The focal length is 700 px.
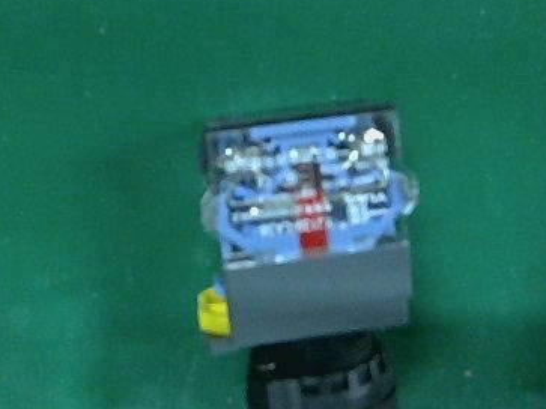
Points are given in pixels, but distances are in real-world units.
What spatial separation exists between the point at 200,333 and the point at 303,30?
0.065 meters

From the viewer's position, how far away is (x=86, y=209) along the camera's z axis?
13.8 cm

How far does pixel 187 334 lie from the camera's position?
0.146 metres

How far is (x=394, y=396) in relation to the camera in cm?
14.0

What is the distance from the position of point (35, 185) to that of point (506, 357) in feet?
0.347

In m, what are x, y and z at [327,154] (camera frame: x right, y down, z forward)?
(0.010, -0.010, 0.134)

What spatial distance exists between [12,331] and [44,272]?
0.047 feet

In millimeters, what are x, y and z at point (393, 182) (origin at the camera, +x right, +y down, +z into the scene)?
(23, -4, 136)

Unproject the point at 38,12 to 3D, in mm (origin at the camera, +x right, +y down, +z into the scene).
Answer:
(-44, -36, 128)

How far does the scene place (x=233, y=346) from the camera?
0.452 feet

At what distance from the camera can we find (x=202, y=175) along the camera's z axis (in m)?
0.137

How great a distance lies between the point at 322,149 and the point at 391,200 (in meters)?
0.017

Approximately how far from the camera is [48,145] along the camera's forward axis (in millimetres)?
134

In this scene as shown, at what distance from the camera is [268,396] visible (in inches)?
5.35

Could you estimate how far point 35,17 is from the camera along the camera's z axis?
0.128 meters

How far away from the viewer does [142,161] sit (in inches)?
5.38
